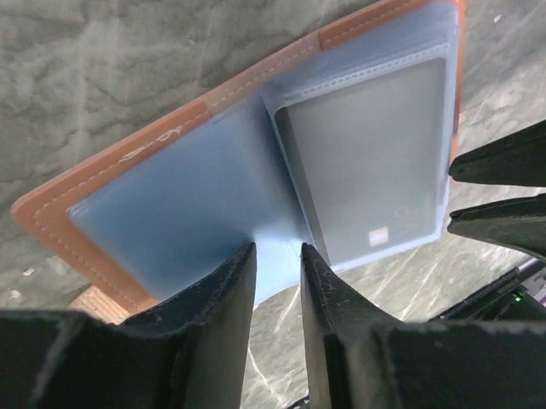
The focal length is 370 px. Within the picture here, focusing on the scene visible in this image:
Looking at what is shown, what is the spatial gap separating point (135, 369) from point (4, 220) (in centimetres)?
8.2

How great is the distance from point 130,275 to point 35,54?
7.1 centimetres

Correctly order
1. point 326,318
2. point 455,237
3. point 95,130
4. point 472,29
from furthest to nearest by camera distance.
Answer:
point 455,237
point 472,29
point 95,130
point 326,318

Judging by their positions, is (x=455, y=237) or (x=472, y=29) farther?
(x=455, y=237)

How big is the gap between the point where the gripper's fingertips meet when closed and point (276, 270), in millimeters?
12

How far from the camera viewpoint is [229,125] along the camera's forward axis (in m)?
0.111

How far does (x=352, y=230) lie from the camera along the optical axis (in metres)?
0.152

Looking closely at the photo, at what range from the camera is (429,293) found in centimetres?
28.7

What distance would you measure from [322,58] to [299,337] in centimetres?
16.5

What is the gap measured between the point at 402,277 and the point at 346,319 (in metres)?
0.189

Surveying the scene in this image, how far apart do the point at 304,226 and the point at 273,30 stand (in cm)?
7.2

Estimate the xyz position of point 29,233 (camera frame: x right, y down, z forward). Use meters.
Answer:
(-0.070, 0.009, 0.109)

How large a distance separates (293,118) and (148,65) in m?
0.042

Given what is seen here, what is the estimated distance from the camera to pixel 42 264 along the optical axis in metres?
0.116

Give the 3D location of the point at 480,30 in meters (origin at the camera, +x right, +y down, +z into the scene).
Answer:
(0.089, -0.075, 0.152)

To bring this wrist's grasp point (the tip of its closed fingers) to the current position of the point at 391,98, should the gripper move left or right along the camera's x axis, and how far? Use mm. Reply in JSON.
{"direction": "right", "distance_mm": 35}

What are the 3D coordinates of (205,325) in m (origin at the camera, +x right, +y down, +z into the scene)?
(-0.013, 0.023, 0.069)

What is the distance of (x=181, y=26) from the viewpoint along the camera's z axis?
98 mm

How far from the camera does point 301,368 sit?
0.247 metres

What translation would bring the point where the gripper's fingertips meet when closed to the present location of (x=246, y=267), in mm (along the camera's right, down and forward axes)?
(-11, 3, -25)

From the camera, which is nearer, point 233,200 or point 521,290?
point 233,200

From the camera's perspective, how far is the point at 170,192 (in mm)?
115

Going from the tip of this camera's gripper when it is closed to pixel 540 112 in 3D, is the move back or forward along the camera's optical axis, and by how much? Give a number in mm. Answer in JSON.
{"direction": "forward", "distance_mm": 67}

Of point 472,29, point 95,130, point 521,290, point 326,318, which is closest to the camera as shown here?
point 326,318

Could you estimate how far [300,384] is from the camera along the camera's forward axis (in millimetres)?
259

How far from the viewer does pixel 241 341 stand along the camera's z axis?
0.116 meters

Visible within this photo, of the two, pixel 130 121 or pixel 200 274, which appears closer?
pixel 130 121
